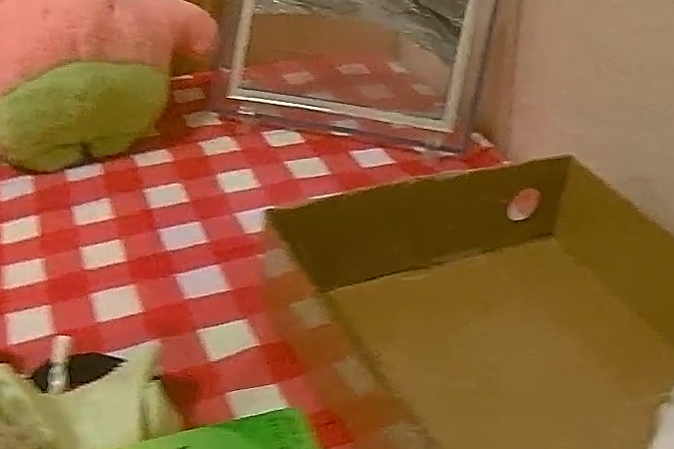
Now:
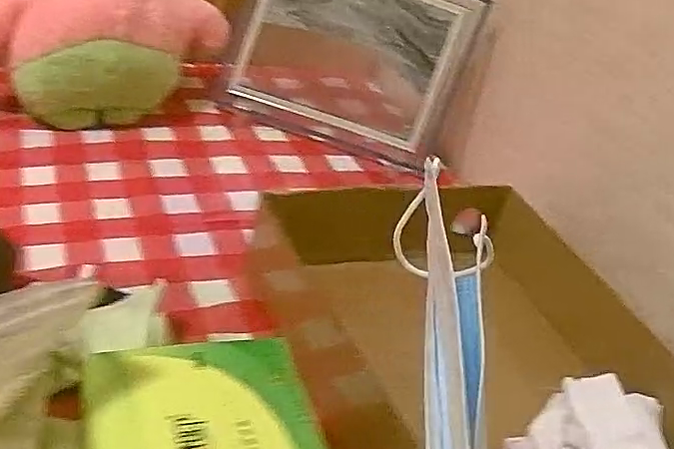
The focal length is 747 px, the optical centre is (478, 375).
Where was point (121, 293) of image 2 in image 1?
[115, 360]
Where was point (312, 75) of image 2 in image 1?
[323, 64]
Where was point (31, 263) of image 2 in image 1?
[13, 335]
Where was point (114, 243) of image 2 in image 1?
[108, 297]
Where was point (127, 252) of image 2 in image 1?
[123, 305]
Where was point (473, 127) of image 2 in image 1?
[515, 93]
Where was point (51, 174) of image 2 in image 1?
[33, 225]
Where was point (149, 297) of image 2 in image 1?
[142, 363]
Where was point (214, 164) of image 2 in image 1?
[220, 182]
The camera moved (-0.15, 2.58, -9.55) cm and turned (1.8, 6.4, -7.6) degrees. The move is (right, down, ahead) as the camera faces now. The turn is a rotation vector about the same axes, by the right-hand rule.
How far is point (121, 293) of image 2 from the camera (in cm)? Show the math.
Same point in image 1: (115, 360)
Lens distortion: too large to triangulate
Estimated depth ≈ 42.9 cm
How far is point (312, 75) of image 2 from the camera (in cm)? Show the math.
Same point in image 1: (323, 64)
Lens distortion: too large to triangulate
Estimated depth ≈ 64.0 cm
